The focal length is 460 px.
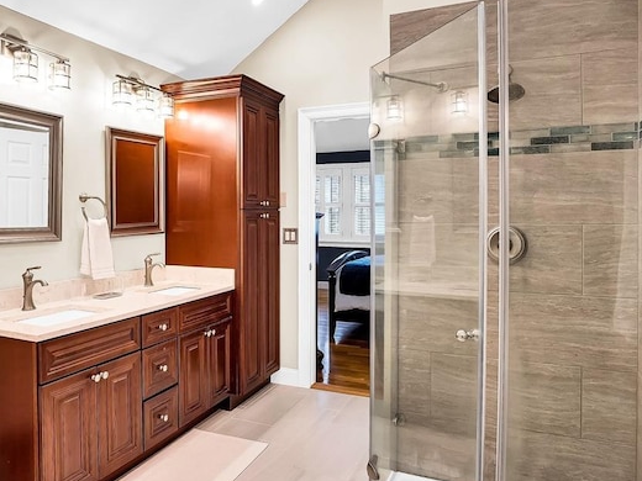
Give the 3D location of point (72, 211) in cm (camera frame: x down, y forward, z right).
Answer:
(-17, 275, -143)

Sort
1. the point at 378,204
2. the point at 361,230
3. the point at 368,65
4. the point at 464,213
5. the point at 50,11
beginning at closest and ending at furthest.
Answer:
the point at 464,213
the point at 378,204
the point at 50,11
the point at 368,65
the point at 361,230

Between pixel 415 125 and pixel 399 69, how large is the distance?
10.2 inches

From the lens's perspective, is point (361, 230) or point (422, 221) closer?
point (422, 221)

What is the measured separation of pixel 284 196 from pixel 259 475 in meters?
2.02

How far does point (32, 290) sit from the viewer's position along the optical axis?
8.08 feet

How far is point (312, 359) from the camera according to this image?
3638 mm

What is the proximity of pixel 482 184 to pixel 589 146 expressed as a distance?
541 mm

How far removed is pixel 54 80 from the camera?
101 inches

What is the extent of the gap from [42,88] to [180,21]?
3.25ft

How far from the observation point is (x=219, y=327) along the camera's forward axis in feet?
10.1

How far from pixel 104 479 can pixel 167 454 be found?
388 millimetres

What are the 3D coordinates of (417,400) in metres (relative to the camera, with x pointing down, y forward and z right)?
(0.71, 2.01, 0.43)

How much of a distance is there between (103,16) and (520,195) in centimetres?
249

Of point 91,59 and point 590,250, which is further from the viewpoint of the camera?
point 91,59

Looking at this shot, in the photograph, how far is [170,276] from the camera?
344 centimetres

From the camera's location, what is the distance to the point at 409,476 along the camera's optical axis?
1983 mm

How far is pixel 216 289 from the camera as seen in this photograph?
3087 mm

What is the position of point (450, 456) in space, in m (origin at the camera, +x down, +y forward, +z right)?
(0.88, 1.84, 0.53)

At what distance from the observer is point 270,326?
3.55 meters

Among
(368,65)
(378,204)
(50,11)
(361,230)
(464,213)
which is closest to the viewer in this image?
(464,213)

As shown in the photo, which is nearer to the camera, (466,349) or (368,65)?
(466,349)

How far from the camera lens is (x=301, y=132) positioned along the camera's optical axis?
3.58m
